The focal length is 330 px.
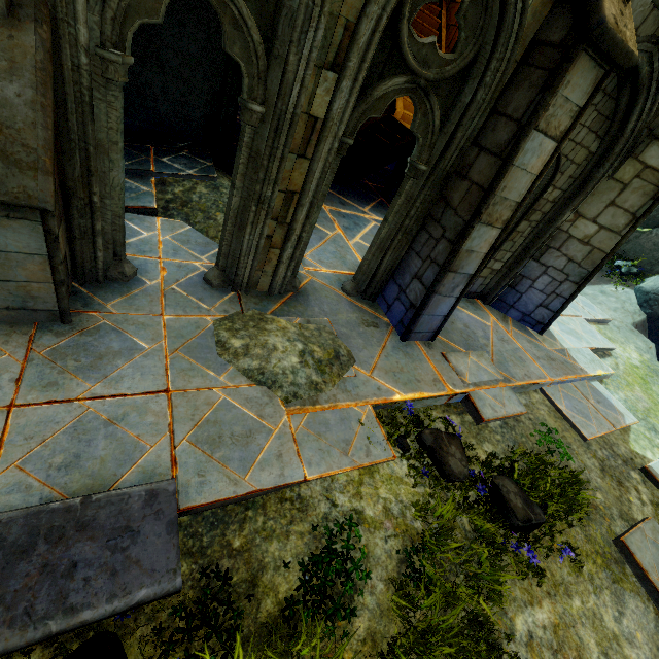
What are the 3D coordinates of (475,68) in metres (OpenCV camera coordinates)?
(1.61, -2.89, 3.65)

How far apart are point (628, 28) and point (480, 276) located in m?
4.18

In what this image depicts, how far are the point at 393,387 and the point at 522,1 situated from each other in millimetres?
4240

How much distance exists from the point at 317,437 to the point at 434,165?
12.2 ft

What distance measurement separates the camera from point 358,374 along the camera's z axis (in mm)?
4289

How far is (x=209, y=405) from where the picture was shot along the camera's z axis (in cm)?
319

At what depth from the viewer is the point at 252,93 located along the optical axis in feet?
10.2

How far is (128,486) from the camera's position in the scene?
249cm

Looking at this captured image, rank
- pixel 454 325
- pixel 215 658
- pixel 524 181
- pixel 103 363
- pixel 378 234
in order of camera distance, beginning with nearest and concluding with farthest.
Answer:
pixel 215 658, pixel 103 363, pixel 524 181, pixel 378 234, pixel 454 325

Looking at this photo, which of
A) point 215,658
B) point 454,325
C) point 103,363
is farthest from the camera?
point 454,325

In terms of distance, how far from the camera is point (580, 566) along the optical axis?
3805mm

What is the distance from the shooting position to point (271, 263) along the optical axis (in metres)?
4.47

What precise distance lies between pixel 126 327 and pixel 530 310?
7579 millimetres

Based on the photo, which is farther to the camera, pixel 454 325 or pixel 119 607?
pixel 454 325

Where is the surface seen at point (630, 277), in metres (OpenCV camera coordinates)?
(11.32, -1.95, 12.38)

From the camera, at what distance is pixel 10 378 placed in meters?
2.72

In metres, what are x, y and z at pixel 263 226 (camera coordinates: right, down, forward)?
(-0.79, -1.24, 3.93)

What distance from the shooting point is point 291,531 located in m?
2.76

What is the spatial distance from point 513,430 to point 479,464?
1.17 meters

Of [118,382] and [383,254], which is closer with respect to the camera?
[118,382]

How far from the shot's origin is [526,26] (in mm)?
3430

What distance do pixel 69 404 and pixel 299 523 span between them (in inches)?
85.6

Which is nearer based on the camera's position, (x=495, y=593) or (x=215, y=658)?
(x=215, y=658)
